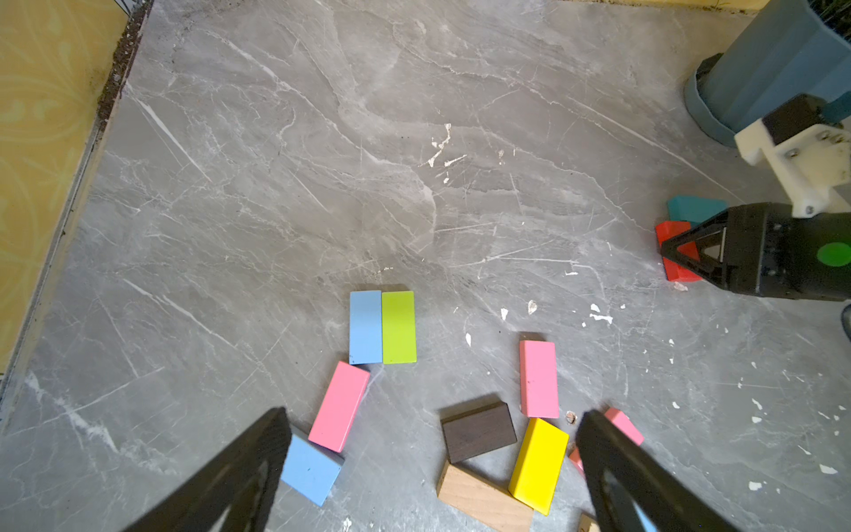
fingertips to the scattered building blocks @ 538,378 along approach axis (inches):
5
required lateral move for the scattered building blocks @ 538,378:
right
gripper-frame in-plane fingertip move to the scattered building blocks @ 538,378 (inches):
4 to the right and 5 down
